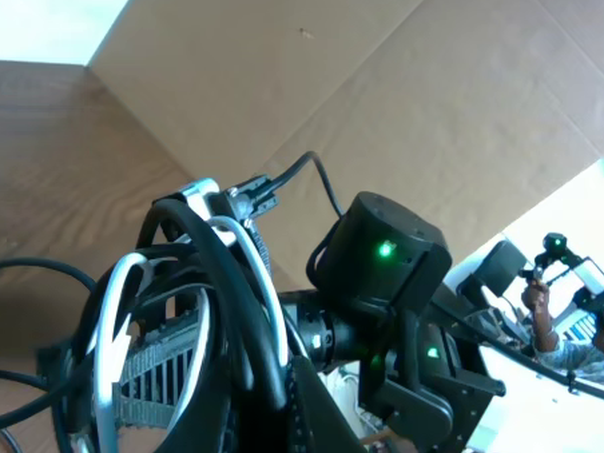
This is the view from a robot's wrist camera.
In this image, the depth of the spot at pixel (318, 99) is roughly 0.827 m.
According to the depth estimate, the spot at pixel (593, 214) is 3.387 m from the camera.
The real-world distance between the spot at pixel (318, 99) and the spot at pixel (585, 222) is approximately 3.329 m.
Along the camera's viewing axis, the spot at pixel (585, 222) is 3.411 m out.
